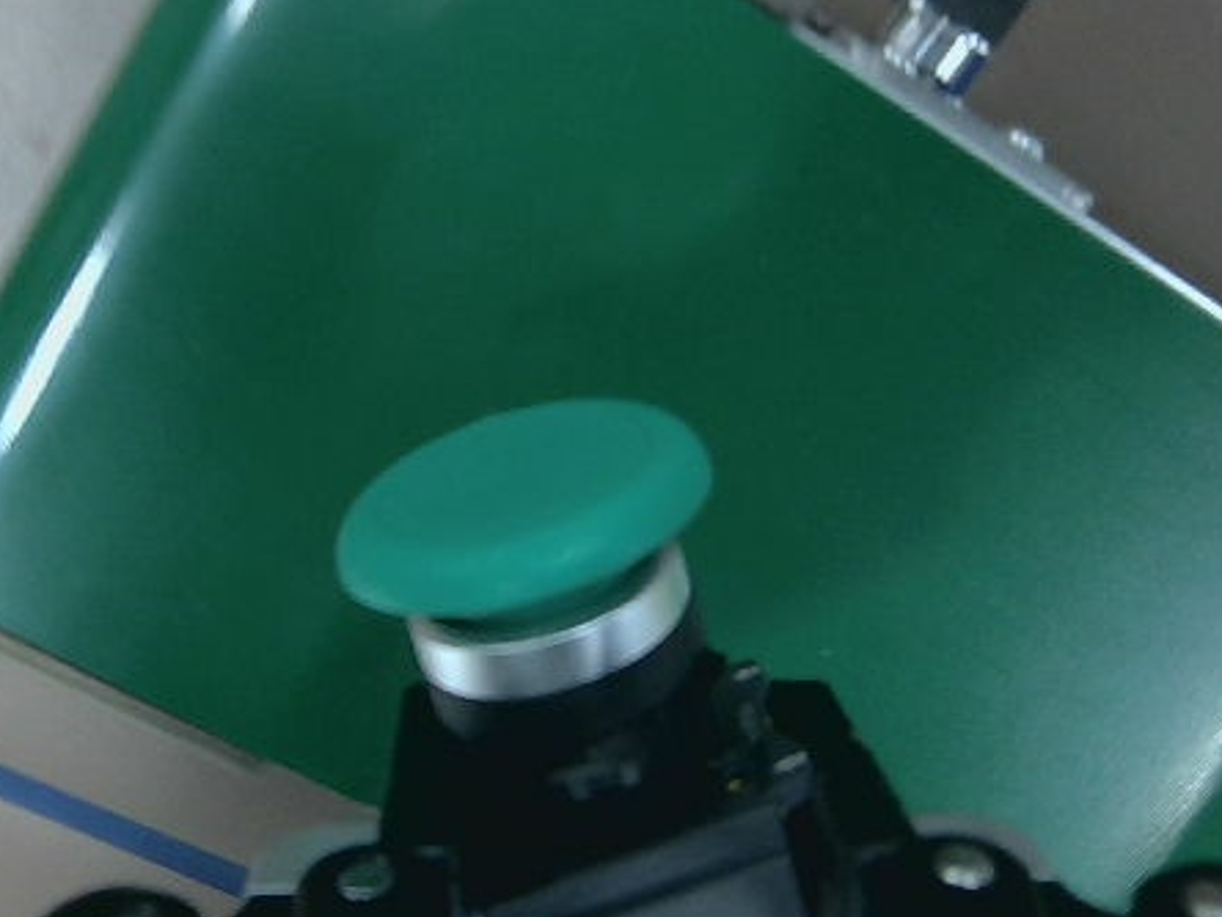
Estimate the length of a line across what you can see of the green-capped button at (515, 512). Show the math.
Actual size ≈ 4.5 cm
Endpoints: (345, 583), (696, 438)
Size in pixels = √((696 - 345)² + (583 - 438)²) = 380 px
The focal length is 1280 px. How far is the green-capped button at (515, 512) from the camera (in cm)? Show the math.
Distance from the camera = focal length × actual size / size in pixels = 1280 × 4.5 / 380 = 15.2 cm
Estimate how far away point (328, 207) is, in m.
0.19
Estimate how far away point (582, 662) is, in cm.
13.3
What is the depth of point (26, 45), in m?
0.25
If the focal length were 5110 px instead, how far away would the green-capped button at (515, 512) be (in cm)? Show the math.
Distance from the camera = focal length × actual size / size in pixels = 5110 × 4.5 / 380 = 60.5 cm
